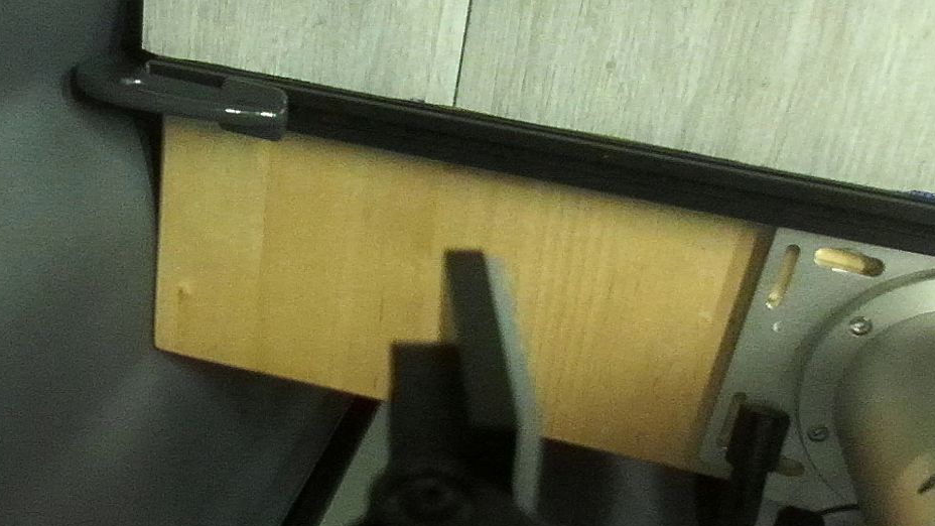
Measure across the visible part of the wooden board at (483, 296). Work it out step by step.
Physical size: about 29.0 cm
Opposite edges: (161, 228), (729, 348)
Apparent size = sqrt((729 - 161)^2 + (348 - 228)^2) = 581 px
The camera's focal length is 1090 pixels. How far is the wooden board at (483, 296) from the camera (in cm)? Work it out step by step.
Depth = focal length * physical size / apparent size = 1090 * 29.0 / 581 = 54.4 cm
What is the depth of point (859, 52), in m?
0.45
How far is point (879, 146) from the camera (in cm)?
46.4
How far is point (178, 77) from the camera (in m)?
0.52
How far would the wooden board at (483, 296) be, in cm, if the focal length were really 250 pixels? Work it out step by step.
Depth = focal length * physical size / apparent size = 250 * 29.0 / 581 = 12.5 cm
